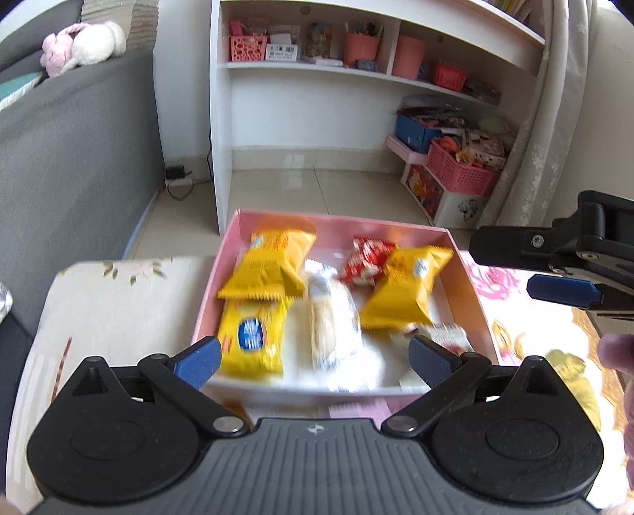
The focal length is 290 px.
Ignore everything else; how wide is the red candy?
Around 3.5 centimetres across.

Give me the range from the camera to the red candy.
It's about 27.8 centimetres away.

